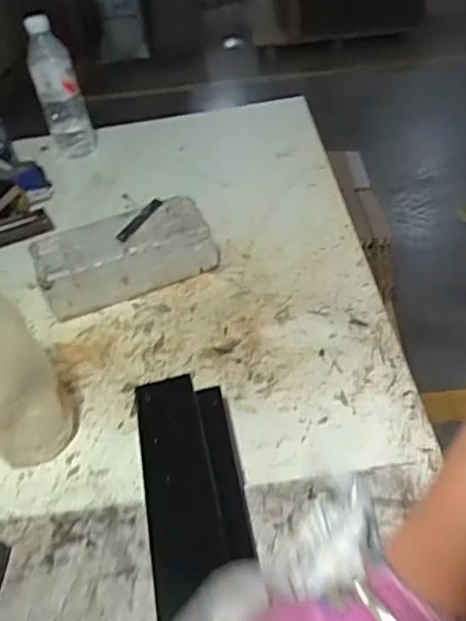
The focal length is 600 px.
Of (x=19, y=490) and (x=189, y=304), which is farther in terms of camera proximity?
(x=189, y=304)

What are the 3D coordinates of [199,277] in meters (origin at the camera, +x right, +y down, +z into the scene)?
(-0.042, -0.041, 0.763)

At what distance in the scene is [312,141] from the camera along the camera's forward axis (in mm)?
1044

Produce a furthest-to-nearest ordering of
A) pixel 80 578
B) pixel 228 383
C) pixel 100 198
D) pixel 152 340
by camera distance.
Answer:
pixel 100 198
pixel 152 340
pixel 228 383
pixel 80 578

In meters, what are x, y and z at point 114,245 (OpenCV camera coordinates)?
(-0.142, -0.078, 0.736)

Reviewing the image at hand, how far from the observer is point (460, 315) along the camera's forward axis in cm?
203.7

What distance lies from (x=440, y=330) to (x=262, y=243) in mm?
1420

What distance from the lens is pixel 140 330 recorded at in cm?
70.3

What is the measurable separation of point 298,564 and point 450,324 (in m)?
1.787

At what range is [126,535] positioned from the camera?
473 mm

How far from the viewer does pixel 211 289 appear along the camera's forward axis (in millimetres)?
743

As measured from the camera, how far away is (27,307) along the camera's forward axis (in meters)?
0.793

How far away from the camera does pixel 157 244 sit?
2.384 feet

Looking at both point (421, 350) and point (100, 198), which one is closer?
point (100, 198)

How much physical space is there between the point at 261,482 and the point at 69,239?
405mm

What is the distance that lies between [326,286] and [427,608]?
48.2 centimetres

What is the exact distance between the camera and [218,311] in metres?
0.708

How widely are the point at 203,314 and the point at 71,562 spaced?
0.323m

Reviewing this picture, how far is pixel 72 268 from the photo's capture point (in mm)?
715

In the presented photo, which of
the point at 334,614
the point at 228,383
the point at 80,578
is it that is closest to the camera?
the point at 334,614

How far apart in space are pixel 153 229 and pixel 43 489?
1.127 ft

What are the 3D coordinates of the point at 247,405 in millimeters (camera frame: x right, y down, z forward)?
(14, 92, 579)

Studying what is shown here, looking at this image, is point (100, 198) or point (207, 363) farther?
point (100, 198)
